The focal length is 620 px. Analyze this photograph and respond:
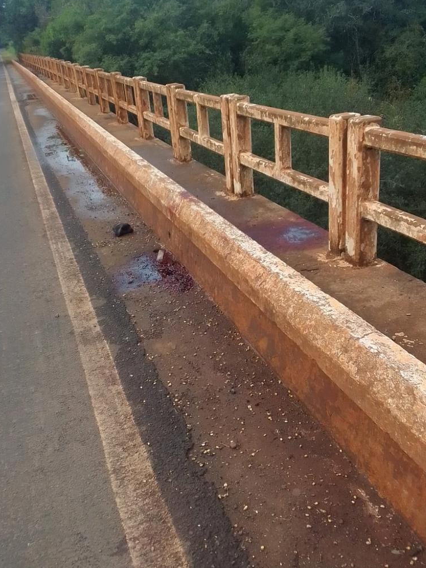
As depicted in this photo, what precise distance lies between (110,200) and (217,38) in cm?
2288

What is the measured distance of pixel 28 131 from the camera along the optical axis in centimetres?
1597

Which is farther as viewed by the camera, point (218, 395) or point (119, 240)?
point (119, 240)

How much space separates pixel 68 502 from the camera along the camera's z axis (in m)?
2.99

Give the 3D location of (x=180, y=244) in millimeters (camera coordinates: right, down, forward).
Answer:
(-300, -369, 5774)

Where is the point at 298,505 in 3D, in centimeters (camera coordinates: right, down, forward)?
(40, 103, 287)

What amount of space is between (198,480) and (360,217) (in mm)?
2132

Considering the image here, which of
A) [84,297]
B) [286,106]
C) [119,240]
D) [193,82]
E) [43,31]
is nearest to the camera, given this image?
[84,297]

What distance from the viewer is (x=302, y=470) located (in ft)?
10.1

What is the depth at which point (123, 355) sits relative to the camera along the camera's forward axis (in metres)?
4.31

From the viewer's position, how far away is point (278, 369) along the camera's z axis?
3805 mm

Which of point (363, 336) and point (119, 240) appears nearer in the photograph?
point (363, 336)

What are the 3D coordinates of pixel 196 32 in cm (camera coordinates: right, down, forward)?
(-75, -1129, 2786)

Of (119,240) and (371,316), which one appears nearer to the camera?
(371,316)

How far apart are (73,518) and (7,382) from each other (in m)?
1.47

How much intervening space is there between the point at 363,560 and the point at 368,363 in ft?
2.71

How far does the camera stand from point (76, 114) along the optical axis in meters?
12.7

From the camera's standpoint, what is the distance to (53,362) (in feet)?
14.1

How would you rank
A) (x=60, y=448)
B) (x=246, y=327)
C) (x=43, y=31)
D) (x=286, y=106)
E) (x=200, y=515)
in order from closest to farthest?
1. (x=200, y=515)
2. (x=60, y=448)
3. (x=246, y=327)
4. (x=286, y=106)
5. (x=43, y=31)

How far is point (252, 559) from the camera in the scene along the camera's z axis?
8.57 ft

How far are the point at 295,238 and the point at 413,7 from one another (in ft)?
110

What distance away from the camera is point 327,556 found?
2.60 m

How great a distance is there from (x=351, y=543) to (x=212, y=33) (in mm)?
28724
